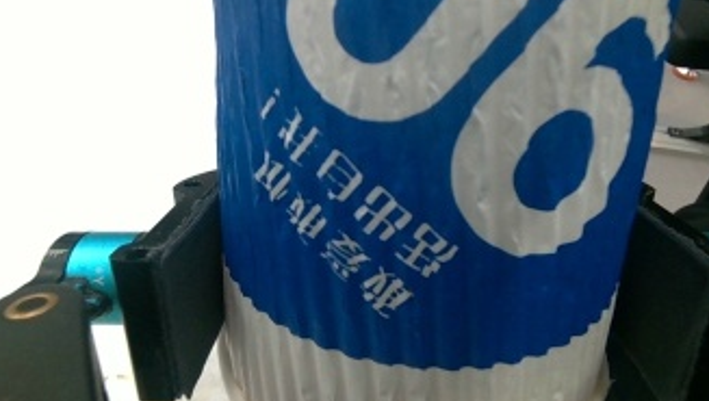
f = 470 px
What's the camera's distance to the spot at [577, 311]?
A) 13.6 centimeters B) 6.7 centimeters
B)
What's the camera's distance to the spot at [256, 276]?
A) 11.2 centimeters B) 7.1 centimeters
B)
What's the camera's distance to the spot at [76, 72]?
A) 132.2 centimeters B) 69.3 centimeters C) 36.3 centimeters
C)
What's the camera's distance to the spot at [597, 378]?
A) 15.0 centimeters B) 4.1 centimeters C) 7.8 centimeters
C)
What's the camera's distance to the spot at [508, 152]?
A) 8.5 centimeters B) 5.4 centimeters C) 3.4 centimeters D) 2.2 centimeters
B)
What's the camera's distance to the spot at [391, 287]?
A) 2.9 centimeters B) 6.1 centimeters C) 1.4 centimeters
B)
